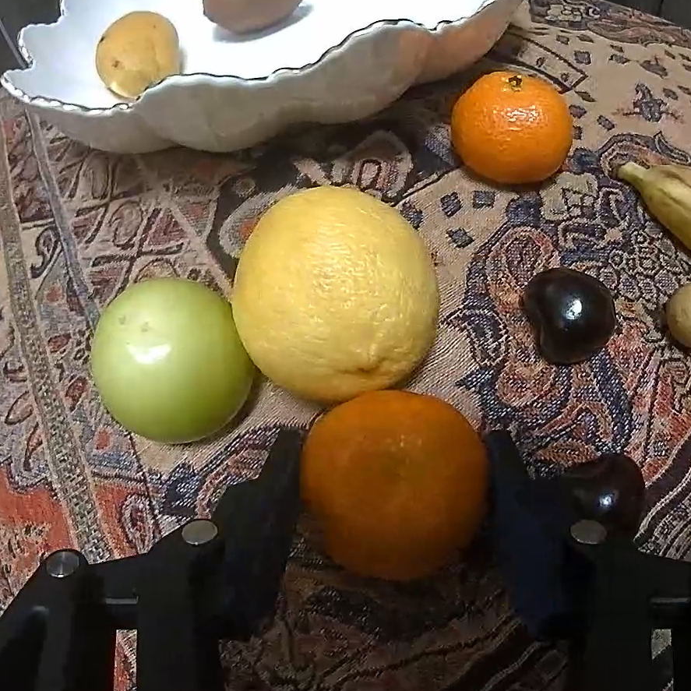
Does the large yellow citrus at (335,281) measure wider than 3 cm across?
Yes.
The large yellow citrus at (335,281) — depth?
10.6 cm.
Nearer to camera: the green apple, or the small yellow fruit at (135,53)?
The green apple.
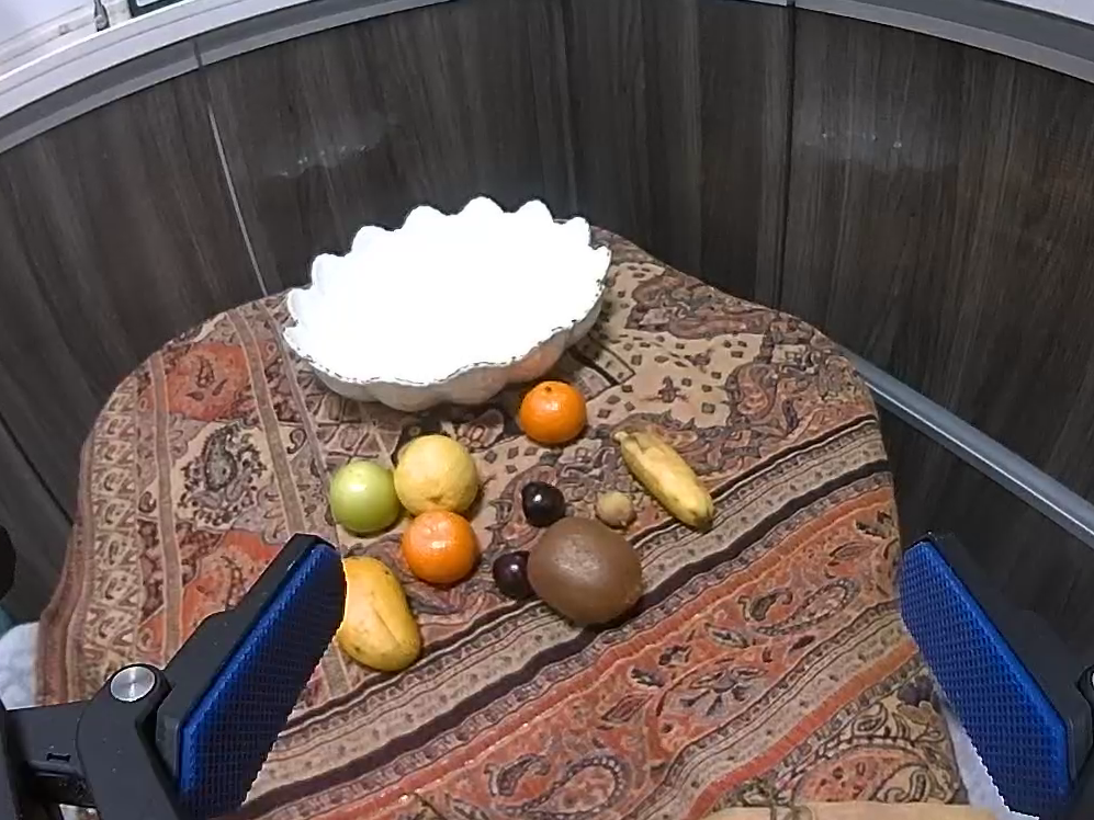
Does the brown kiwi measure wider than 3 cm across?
Yes.
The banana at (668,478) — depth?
42.2 cm.
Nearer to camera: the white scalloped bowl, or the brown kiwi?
The brown kiwi.
